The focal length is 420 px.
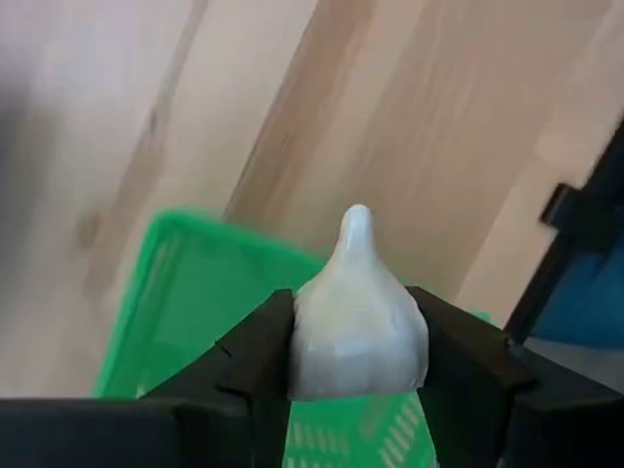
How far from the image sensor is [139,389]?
0.677 feet

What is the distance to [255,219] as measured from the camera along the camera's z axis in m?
0.205

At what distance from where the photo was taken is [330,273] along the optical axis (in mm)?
90

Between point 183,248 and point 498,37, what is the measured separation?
0.620 feet

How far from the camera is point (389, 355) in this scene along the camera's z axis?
82mm

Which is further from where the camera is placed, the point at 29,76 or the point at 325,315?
the point at 29,76

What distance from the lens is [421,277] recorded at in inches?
9.31

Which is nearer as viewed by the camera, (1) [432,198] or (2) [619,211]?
(1) [432,198]

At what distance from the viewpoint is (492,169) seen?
0.759ft

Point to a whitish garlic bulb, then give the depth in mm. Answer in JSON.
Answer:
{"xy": [358, 312], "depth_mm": 84}

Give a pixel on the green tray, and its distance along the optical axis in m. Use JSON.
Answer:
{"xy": [212, 324], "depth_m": 0.212}

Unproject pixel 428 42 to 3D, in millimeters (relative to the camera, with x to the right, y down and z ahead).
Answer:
(56, -93, 206)

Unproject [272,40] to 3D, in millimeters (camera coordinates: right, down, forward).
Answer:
(-18, -86, 188)

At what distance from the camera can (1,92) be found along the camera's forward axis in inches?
6.55

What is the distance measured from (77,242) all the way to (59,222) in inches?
0.44

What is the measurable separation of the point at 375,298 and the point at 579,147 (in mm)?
219

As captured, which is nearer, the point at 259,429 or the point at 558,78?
the point at 259,429

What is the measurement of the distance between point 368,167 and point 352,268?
0.133 m

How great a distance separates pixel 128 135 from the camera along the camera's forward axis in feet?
0.597
